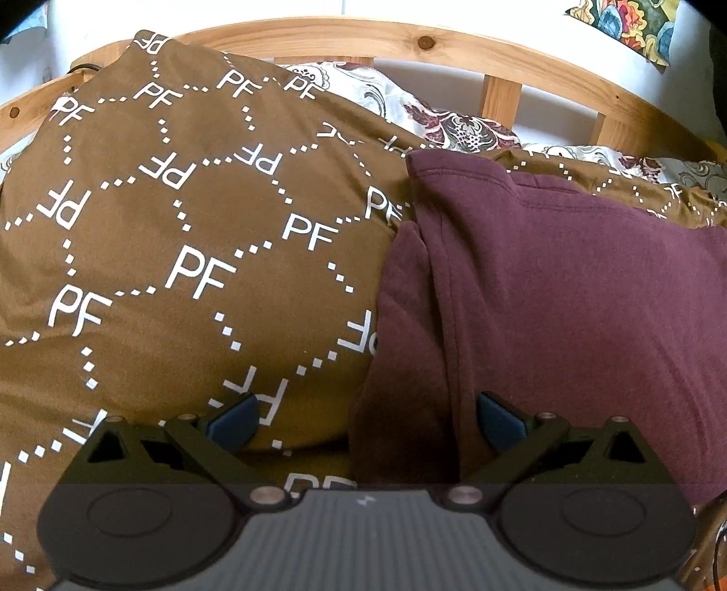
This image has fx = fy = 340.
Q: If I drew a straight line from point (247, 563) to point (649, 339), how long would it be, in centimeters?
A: 26.4 cm
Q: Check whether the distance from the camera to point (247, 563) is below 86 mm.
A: yes
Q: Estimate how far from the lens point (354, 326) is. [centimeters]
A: 19.5 cm
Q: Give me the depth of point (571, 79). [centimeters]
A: 33.8 cm
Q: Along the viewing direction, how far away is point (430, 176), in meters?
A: 0.230 m
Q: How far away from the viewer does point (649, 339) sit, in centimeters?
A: 17.8 cm
